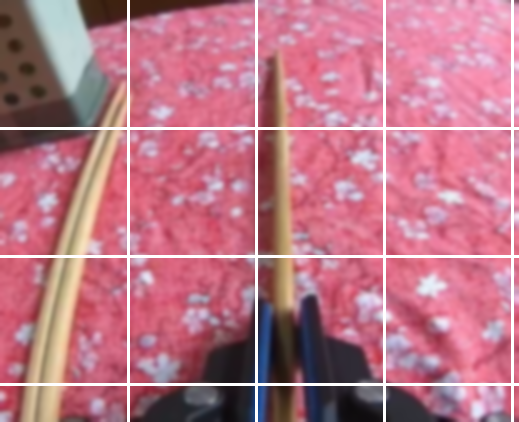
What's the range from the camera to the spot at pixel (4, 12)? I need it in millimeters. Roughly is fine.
152
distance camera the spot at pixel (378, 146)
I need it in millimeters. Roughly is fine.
181
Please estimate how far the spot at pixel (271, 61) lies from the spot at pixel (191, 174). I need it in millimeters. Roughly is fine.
97
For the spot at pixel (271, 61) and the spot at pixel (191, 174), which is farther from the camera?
spot at pixel (271, 61)
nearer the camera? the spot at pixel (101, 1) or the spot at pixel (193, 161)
spot at pixel (193, 161)
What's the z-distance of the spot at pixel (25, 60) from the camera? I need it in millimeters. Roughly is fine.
175
